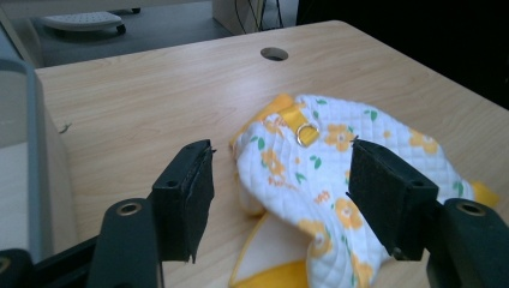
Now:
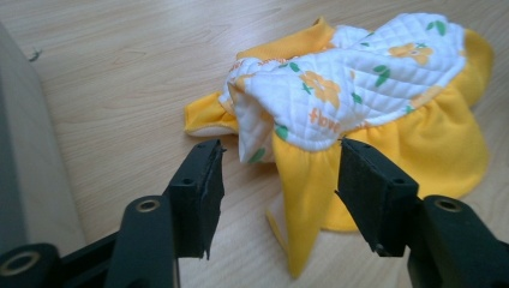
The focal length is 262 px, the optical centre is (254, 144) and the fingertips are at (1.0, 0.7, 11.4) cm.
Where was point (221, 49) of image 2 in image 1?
[226, 131]
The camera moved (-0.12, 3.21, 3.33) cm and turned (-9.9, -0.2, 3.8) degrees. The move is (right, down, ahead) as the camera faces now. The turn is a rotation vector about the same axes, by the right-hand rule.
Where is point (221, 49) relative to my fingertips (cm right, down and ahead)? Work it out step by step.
Same point in image 1: (226, 131)
Lens distortion: small
Corrected for the turn = (226, 131) rotated by (9.9, 0.2, -3.8) degrees = (224, 87)
Shift in y = 87 − 49 = 38 px
Pixels from centre = 87 − 144 = -57 px
Depth = (focal length × move down − pixels from centre × move ahead) / shift = (262 × 3.21 − (-57) × 3.33) / 38 = (841.02 − (-189.81)) / 38 = 1030.83 / 38 = 27.1 cm
Right of the camera = (x − centre x) × depth / focal length = (221 − 254) × 27.1 / 262 = -3.4 cm
Down from the camera = (y − centre y) × depth / focal length = (49 − 144) × 27.1 / 262 = -9.8 cm
From the fingertips = (right, down, depth) − fingertips = (-3.4, -9.8, 27.1) − (1.0, 0.7, 11.4) = (-4.4, -10.5, 15.7) cm
Would closing now pinch that exact spot? no
